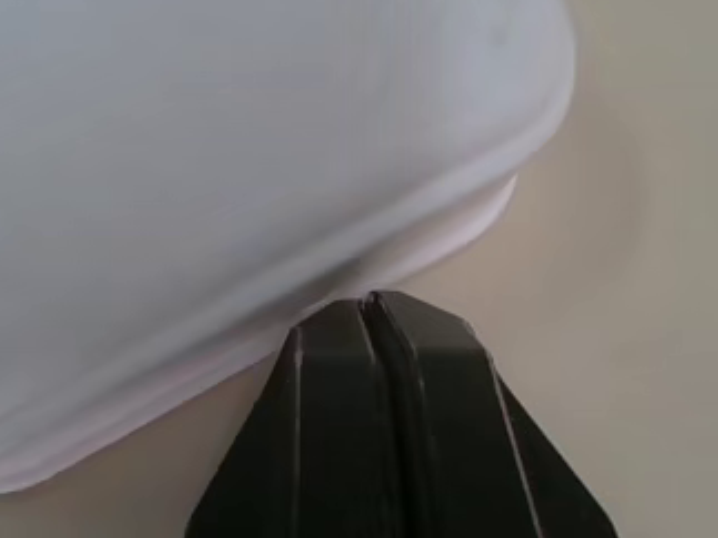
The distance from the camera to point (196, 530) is 6 centimeters.
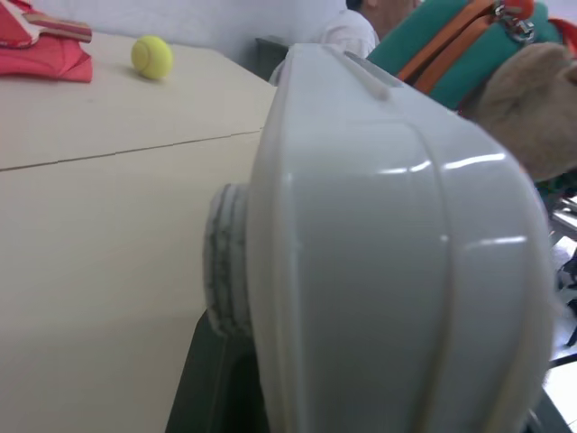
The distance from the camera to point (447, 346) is 5 centimeters.
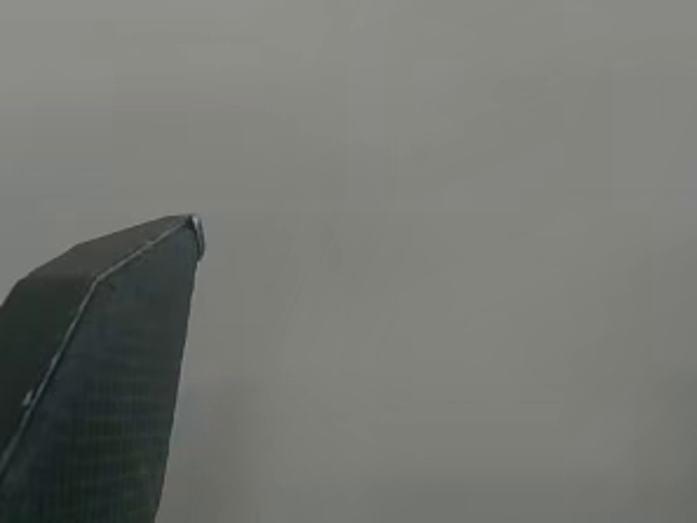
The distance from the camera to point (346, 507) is 11 centimeters.
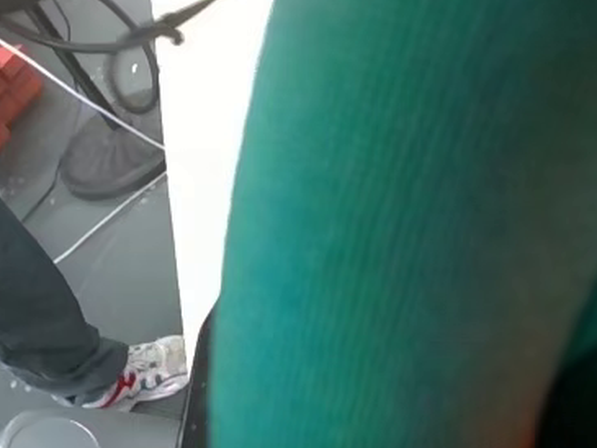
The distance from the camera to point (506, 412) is 6 centimeters.
